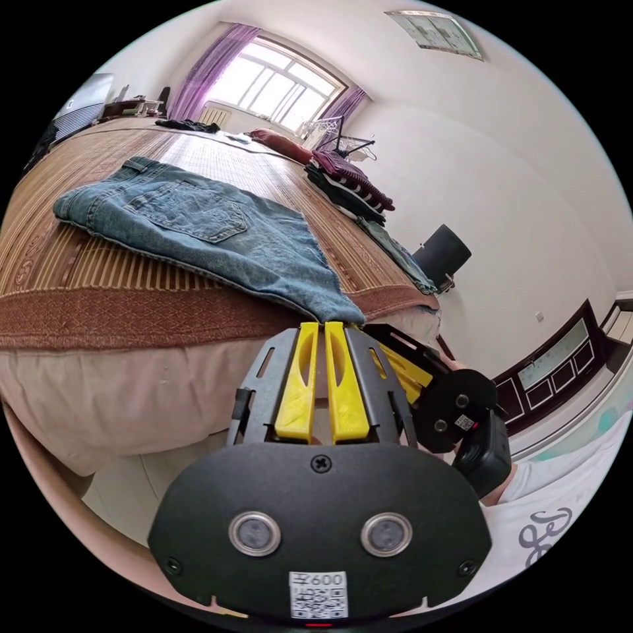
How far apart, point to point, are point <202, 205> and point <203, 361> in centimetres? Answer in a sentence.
As the crow flies, point <202, 205> to point <203, 361> is 36.5cm.
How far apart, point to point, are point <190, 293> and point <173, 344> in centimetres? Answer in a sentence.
As the crow flies, point <190, 293> to point <173, 344> is 9.5cm.
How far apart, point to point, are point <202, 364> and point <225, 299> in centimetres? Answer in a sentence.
As the crow flies, point <202, 364> to point <225, 299> is 11.8cm.
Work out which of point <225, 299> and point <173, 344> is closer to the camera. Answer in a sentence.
Between point <225, 299> and point <173, 344>, the one that comes first in depth is point <173, 344>.
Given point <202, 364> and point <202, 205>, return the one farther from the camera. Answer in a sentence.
In this photo, of point <202, 364> and point <202, 205>, the more distant one is point <202, 205>.
